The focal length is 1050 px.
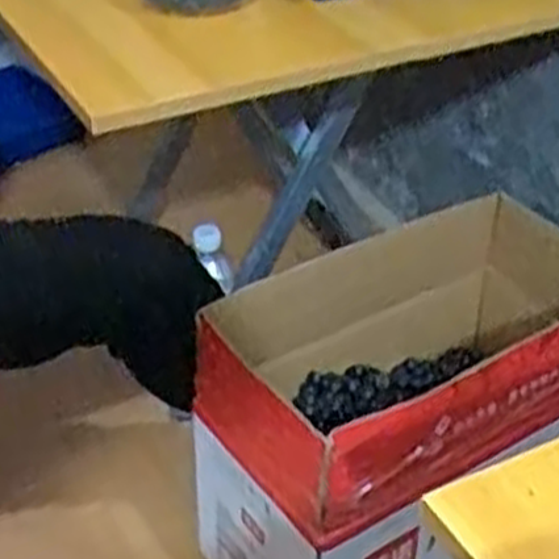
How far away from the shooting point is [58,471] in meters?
1.279

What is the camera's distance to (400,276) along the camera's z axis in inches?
42.52

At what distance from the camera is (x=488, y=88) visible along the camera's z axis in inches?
53.69

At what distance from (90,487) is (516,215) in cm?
55.3

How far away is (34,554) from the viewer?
3.596ft

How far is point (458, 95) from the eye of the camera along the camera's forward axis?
1409 mm

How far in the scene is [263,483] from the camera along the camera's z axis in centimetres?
91.9

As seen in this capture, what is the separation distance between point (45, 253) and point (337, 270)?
28.1 centimetres

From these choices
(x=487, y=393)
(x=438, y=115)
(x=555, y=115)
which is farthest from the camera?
(x=438, y=115)

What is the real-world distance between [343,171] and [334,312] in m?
0.707

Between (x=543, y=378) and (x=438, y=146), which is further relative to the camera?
(x=438, y=146)

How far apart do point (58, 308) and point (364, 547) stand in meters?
0.338

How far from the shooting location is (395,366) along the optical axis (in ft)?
3.775

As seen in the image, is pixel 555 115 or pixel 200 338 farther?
pixel 555 115

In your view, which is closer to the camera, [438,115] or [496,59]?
[496,59]

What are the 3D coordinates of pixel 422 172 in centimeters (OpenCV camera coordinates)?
(21.7, -16.1, 158.8)

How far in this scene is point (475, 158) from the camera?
1.436m

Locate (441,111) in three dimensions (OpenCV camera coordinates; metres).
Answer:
(0.224, -0.233, 1.457)

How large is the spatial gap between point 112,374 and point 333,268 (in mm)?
414

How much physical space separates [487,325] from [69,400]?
0.507m

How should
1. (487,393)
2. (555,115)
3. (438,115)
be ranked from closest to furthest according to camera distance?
(487,393) → (555,115) → (438,115)

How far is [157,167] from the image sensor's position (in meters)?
1.473

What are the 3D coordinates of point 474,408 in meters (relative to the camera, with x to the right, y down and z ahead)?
(0.166, 0.110, 0.891)
